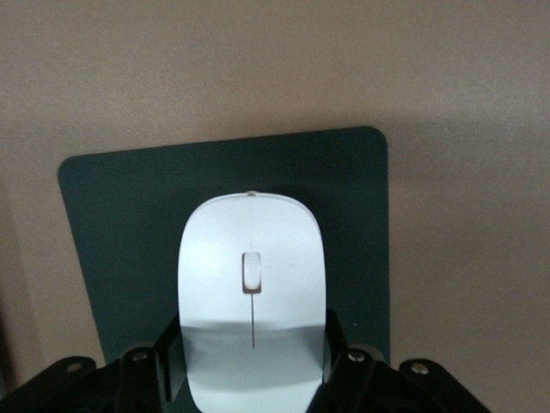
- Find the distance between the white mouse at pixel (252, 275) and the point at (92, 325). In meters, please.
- ~0.116 m.
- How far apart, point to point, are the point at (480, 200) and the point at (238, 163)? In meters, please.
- ~0.128 m.
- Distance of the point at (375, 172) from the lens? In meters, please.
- ~0.168 m.
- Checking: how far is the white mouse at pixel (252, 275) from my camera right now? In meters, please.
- ~0.125 m.
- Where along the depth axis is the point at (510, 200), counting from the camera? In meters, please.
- ~0.175 m.
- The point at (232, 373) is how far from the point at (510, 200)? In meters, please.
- ~0.164 m.
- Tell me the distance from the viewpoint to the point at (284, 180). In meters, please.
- ~0.167 m.
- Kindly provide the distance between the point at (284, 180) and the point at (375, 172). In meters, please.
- ~0.046 m.
